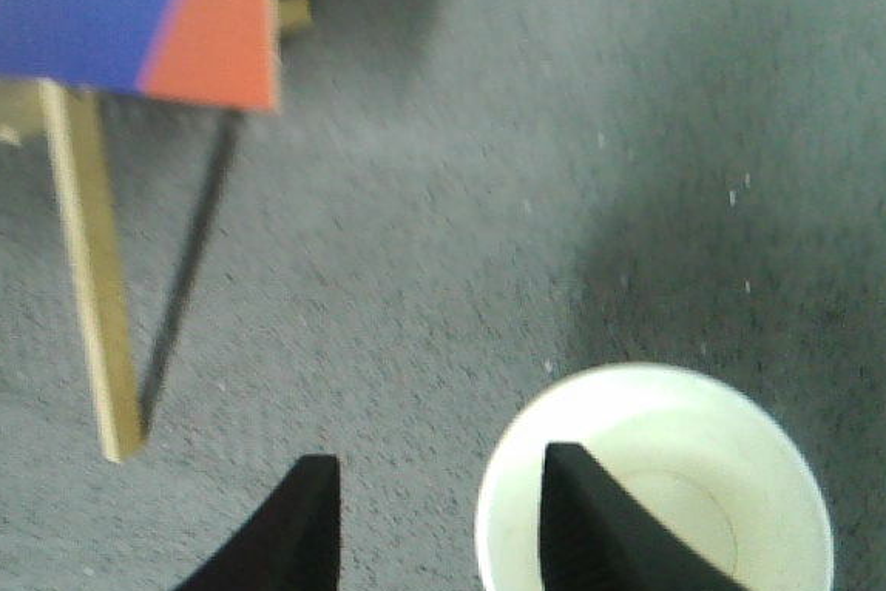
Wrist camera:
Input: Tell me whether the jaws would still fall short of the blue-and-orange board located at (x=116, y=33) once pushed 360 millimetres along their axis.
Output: No.
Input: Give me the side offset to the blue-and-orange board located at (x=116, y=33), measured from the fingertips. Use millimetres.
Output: Left 111 millimetres.
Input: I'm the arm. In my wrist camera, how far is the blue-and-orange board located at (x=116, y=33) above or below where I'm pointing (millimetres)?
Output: Up 62 millimetres.
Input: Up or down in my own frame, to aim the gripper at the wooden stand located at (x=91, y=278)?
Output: Down.
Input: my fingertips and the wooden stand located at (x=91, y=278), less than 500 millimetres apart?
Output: Yes.
